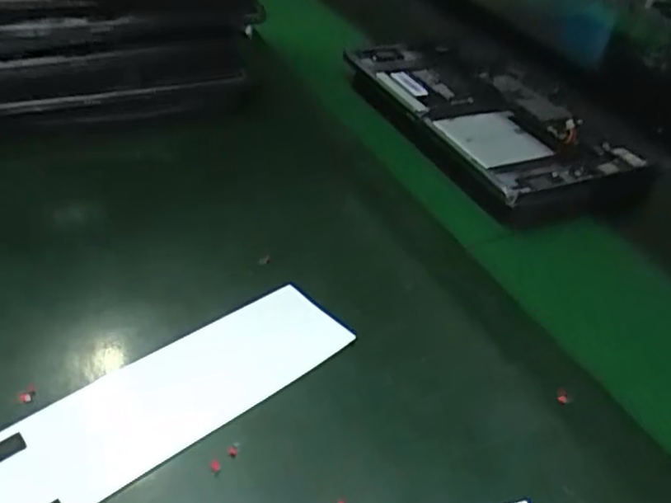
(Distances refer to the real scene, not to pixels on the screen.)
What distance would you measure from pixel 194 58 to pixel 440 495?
1.250 ft

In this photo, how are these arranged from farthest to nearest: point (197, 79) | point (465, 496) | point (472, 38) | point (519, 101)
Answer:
point (472, 38) → point (519, 101) → point (197, 79) → point (465, 496)

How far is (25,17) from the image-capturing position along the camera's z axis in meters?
0.433

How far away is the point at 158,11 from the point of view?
471mm

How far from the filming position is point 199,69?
52.4cm

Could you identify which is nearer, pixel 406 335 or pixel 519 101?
pixel 406 335

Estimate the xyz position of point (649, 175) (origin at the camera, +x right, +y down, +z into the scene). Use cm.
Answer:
(24.7, -6.0, 50.9)

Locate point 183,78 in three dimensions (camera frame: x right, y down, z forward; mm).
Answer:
(-123, -140, 524)

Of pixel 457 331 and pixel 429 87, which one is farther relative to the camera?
pixel 429 87

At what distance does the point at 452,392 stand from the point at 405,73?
0.370 metres

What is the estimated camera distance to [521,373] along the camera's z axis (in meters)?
0.344

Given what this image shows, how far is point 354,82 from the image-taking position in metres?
0.621

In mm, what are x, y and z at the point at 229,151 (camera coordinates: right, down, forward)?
(-90, -85, 548)

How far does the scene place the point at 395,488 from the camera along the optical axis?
29.0 centimetres

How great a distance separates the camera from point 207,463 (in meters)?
0.292

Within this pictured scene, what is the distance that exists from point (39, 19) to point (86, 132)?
9.0cm

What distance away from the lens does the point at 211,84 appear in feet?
1.736

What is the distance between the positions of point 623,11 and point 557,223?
676 mm

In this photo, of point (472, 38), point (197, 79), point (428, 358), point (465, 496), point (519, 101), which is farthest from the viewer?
point (472, 38)

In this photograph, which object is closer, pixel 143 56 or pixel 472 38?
pixel 143 56

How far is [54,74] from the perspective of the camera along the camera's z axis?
469mm

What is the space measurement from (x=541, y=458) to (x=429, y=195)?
20.8 centimetres

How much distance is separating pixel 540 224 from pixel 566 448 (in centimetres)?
19.9
